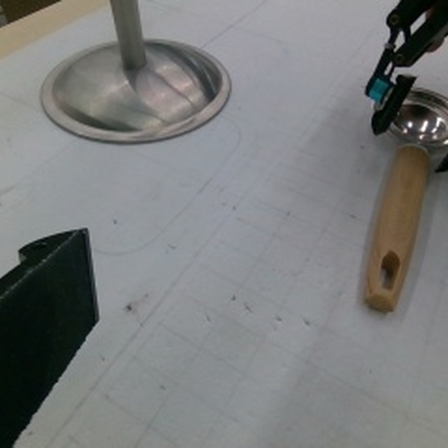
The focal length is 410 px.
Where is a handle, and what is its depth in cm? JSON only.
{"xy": [394, 219], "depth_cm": 23.0}
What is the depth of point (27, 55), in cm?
35.1
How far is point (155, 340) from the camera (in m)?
0.19
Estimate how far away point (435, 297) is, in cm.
21.9
